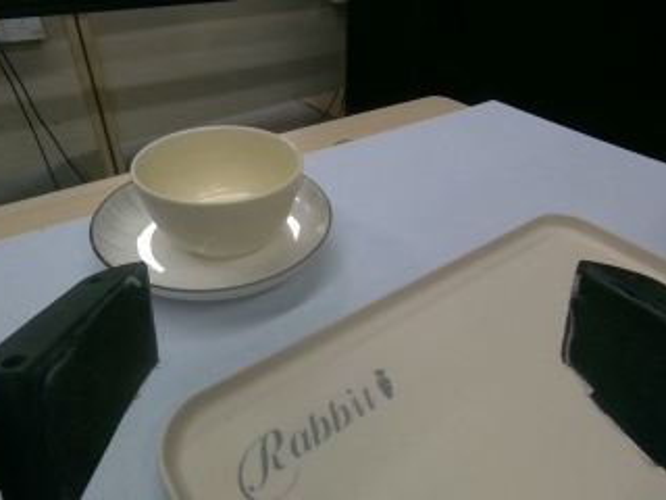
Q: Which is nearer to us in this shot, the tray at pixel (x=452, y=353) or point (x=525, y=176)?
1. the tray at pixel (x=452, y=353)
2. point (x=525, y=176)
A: 1
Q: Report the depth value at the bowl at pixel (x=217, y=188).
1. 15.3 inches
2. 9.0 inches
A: 1
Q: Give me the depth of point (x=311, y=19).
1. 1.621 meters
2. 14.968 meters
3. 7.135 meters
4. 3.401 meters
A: 1
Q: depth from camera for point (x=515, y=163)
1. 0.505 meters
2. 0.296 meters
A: 1
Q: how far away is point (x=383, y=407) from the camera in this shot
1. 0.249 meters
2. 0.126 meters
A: 1
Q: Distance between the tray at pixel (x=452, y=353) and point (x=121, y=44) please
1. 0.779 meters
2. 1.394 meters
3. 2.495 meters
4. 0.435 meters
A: 2
